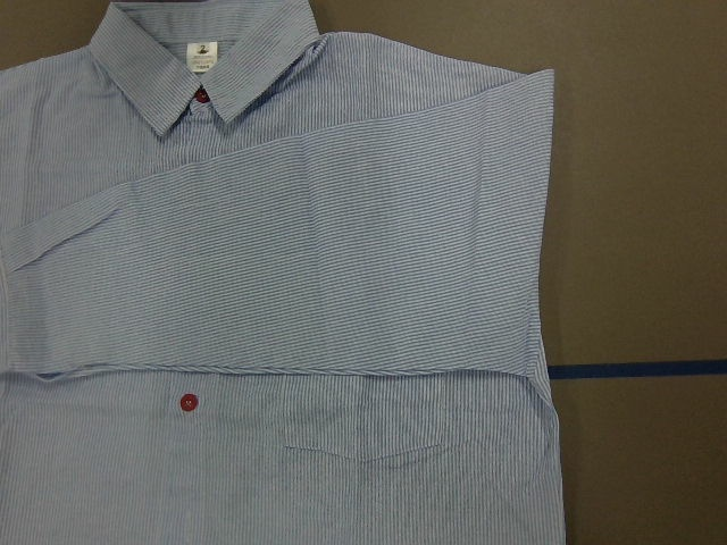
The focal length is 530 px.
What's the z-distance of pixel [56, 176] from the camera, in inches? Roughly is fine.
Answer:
17 in
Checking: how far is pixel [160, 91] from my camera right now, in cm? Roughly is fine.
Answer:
42 cm
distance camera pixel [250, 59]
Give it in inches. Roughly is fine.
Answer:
16 in
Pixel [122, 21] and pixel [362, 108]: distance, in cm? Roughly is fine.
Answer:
21 cm
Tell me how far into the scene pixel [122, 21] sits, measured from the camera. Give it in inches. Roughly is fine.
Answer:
17 in
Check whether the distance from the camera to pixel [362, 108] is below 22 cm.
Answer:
no
